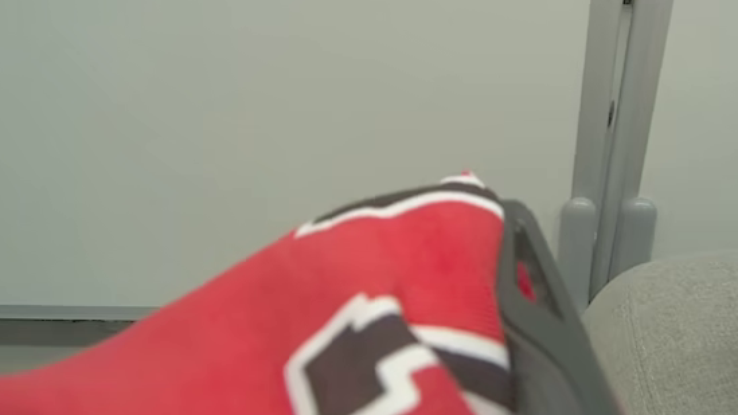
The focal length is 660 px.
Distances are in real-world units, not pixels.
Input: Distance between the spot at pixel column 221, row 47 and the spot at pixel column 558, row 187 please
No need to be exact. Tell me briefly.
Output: 15 inches or so.
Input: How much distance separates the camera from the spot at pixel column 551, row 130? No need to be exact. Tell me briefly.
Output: 27 inches from the camera.
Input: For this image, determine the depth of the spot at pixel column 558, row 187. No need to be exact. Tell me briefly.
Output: 28 inches.
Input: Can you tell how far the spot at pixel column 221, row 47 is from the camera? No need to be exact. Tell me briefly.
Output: About 27 inches from the camera.
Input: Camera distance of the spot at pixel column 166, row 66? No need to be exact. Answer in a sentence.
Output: The depth is 27 inches.
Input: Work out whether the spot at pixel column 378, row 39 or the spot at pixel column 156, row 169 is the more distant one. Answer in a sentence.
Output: That's the spot at pixel column 156, row 169.
